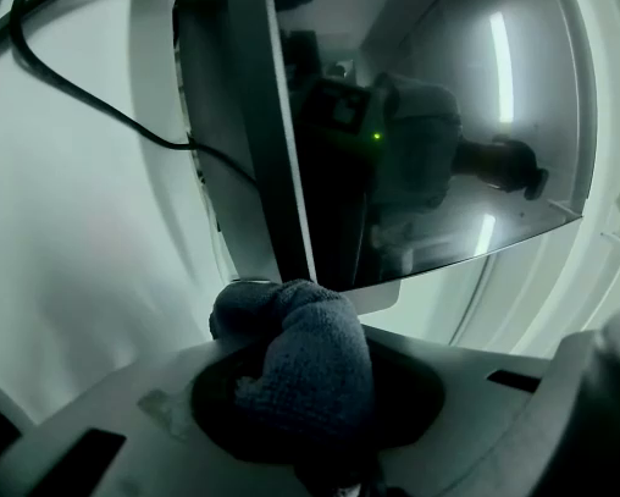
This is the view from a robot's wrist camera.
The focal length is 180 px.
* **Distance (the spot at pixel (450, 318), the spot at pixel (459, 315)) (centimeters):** 7.6
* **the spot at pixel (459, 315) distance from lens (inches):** 35.1
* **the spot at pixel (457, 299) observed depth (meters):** 0.807
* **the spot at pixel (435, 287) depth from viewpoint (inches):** 28.4
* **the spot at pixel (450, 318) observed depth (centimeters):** 88.3
